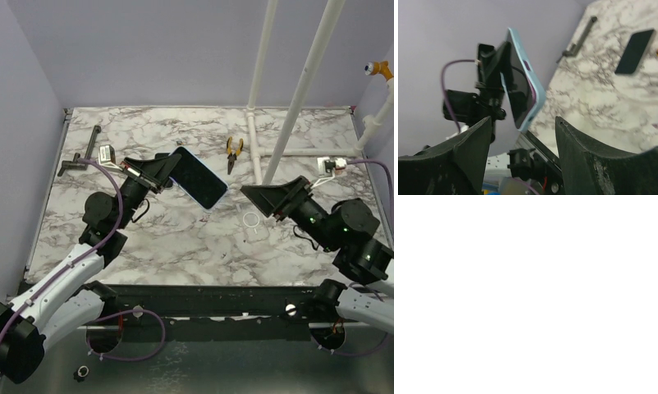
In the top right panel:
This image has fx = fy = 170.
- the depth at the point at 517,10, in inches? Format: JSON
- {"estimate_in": 29.4}
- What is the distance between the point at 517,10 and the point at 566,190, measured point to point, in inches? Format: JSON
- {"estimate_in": 31.2}
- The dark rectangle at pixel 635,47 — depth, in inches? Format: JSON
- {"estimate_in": 19.2}
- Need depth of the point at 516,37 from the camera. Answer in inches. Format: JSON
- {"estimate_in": 9.2}
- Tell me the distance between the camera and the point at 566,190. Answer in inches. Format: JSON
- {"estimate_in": 4.0}
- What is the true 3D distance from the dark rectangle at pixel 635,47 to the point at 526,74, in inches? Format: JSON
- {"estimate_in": 17.9}
